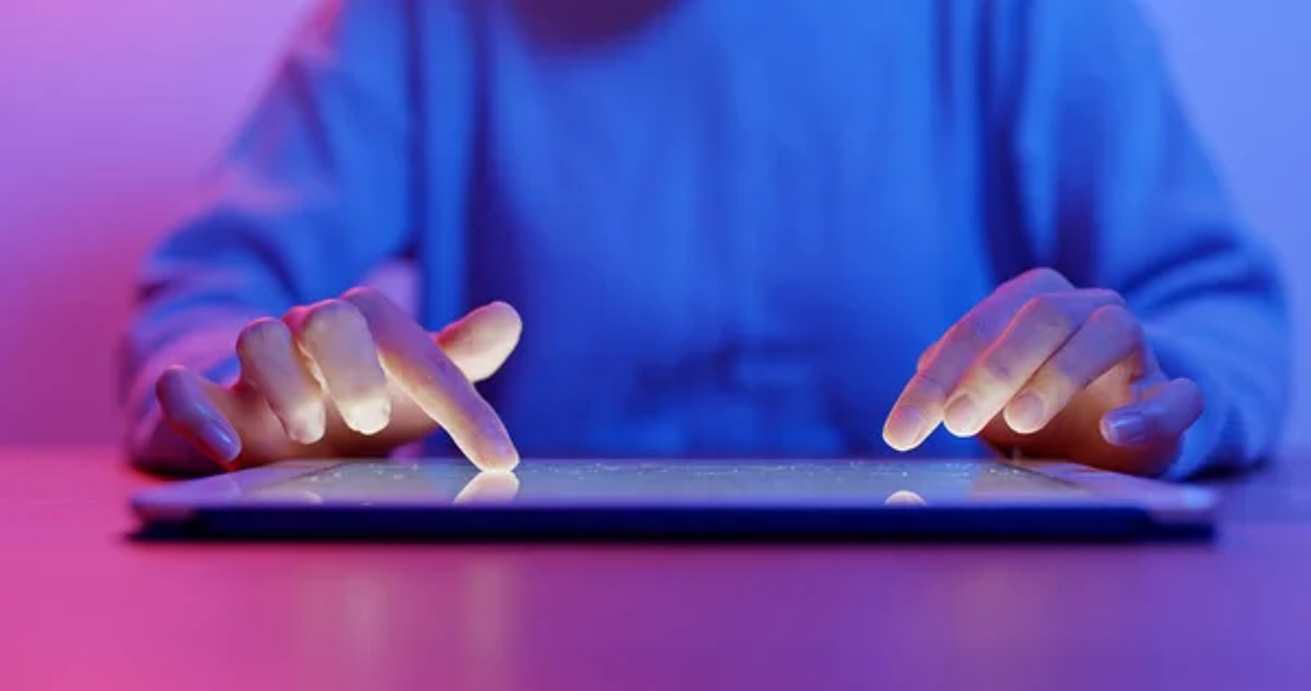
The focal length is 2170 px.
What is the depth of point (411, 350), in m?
0.700
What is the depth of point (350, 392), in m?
0.684
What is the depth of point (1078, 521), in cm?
55.1
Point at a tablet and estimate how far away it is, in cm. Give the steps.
Position in the image: (676, 504)
Opposite edges: (134, 504), (1209, 504)
Size in the image = 1209 - 134 = 1075 px
Actual size ≈ 27.5 cm
Depth = focal length * actual size / size in the image = 2170 * 27.5 / 1075 = 55.5 cm
